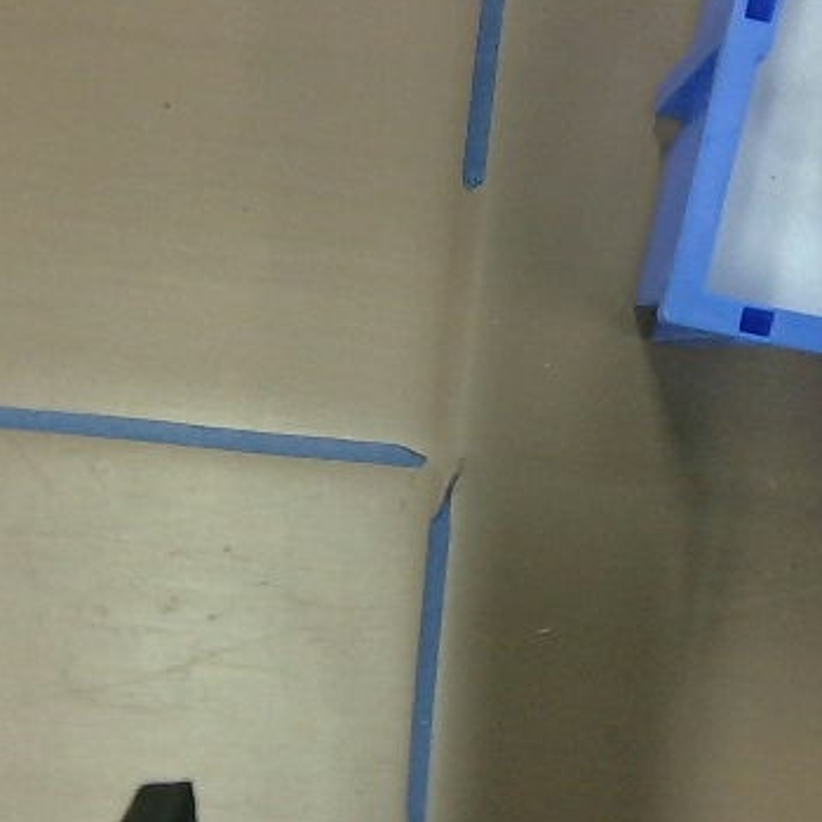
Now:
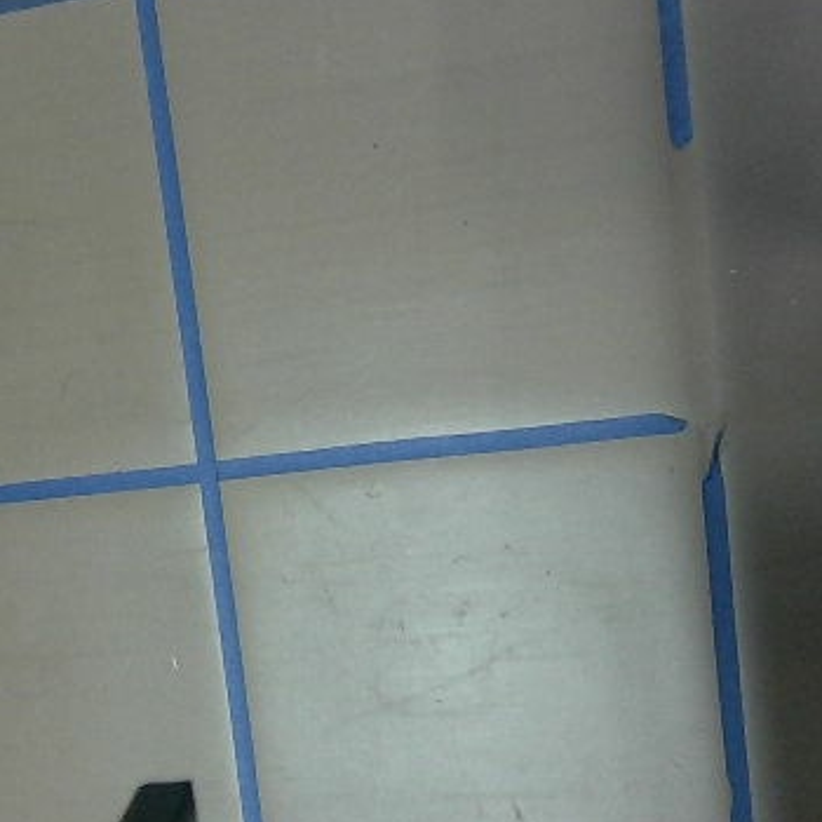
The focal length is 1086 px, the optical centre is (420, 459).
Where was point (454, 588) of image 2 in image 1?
[165, 582]
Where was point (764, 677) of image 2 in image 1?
[454, 719]
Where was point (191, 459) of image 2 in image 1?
out of view
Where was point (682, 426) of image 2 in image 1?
[420, 461]
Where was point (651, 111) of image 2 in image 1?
[451, 145]
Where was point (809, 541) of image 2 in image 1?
[520, 595]
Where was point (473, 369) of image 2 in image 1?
[226, 363]
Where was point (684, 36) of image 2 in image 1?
[496, 79]
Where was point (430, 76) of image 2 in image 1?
[238, 53]
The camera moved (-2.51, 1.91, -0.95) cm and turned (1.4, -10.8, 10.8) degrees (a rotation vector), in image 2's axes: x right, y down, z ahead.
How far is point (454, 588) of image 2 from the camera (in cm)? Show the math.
Match in image 1: (165, 582)
Lens distortion: small
With the camera's turn undone = (165, 582) rotated by (-1.4, 10.8, -10.8) degrees = (402, 631)
Parallax in x = 402 - 454 = -52 px
Pixels from centre = 402 - 420 = -18 px
Depth = (focal length · move right - pixels from centre · move ahead) / parallax = (1086 · (-2.51) - (-18) · (-0.95)) / (-52) = (-2725.86 - 17.1) / (-52) = -2742.96 / (-52) = 52.7 cm
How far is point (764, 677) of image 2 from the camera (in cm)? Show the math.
Match in image 1: (454, 719)
Lens distortion: small
With the camera's turn undone = (454, 719) rotated by (-1.4, 10.8, -10.8) degrees = (715, 724)
Parallax in x = 715 - 764 = -49 px
Pixels from centre = 715 - 420 = 295 px
Depth = (focal length · move right - pixels from centre · move ahead) / parallax = (1086 · (-2.51) - 295 · (-0.95)) / (-49) = (-2725.86 - (-280.25)) / (-49) = -2445.61 / (-49) = 49.9 cm
